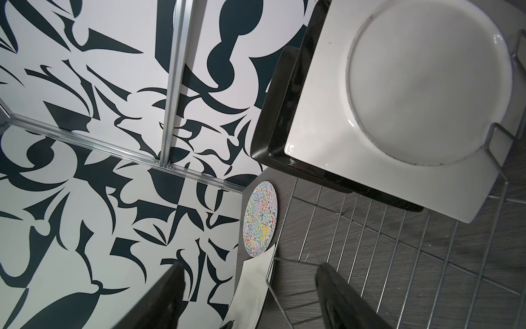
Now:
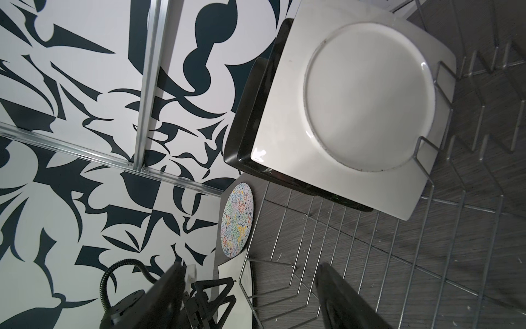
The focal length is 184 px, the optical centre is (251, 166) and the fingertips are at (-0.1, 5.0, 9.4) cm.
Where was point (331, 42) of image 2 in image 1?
[380, 17]
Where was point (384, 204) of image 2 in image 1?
[442, 204]
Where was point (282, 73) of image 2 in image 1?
[321, 56]
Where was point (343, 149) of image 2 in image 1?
[392, 139]
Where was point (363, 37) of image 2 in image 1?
[419, 7]
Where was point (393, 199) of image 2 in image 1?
[454, 198]
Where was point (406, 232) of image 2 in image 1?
[465, 237]
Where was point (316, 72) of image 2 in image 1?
[360, 52]
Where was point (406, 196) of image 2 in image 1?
[471, 195]
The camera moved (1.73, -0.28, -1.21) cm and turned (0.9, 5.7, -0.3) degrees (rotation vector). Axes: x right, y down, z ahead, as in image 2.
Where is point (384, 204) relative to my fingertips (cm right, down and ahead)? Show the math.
In image 1: (442, 204)
Lens distortion: small
Without the rotation = (442, 204) rotated by (-0.9, -5.7, 0.3) degrees = (408, 204)
Parallax in x = 408 - 384 = 24 px
Pixels from centre = 408 - 251 = 157 px
Depth = (focal length × move right - pixels from centre × move ahead) / parallax = (184 × 1.73 - 157 × (-1.21)) / 24 = (318.32 - (-189.97)) / 24 = 508.29 / 24 = 21.2 cm
Right of the camera ≈ 15.4 cm
Down from the camera ≈ 4.1 cm
From the fingertips = (right, down, depth) - fingertips = (15.4, 4.1, 21.2) - (-0.1, 5.0, 9.4) = (15.5, -0.9, 11.8) cm
Would closing now pinch that exact spot? no
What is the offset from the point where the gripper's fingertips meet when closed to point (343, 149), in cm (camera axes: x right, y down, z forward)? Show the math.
In image 1: (392, 139)
Lens distortion: small
Without the rotation = (392, 139) rotated by (-0.9, -5.7, 0.3) degrees = (365, 144)
Parallax in x = 365 - 343 = 22 px
Pixels from centre = 365 - 251 = 114 px
Depth = (focal length × move right - pixels from centre × move ahead) / parallax = (184 × 1.73 - 114 × (-1.21)) / 22 = (318.32 - (-137.94)) / 22 = 456.26 / 22 = 20.7 cm
Right of the camera = (x - centre x) × depth / focal length = (343 - 251) × 20.7 / 184 = 10.3 cm
Down from the camera = (y - centre y) × depth / focal length = (149 - 166) × 20.7 / 184 = -1.9 cm
From the fingertips = (right, down, depth) - fingertips = (10.3, -1.9, 20.7) - (-0.1, 5.0, 9.4) = (10.4, -6.9, 11.3) cm
Would closing now pinch that exact spot? no
